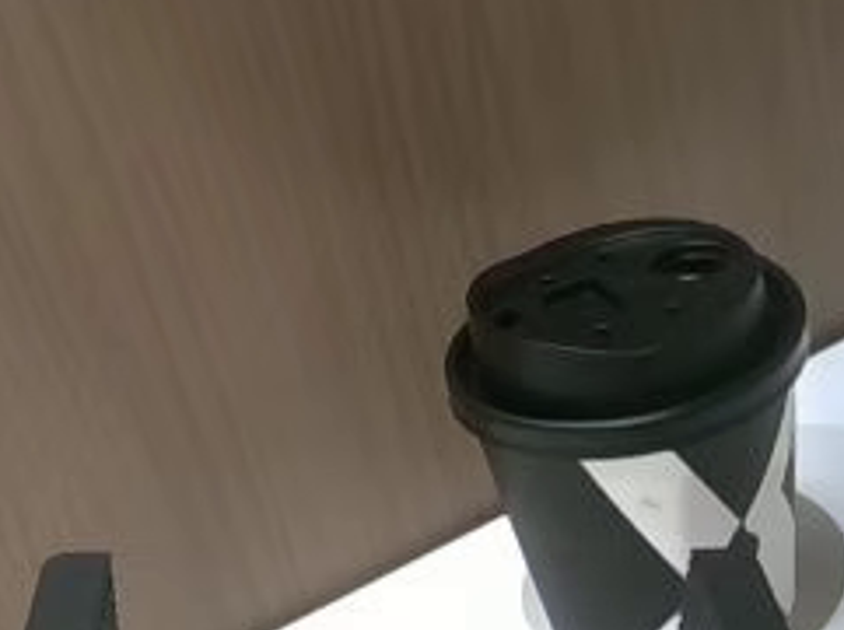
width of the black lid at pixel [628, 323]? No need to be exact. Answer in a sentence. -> I'd say 9cm.
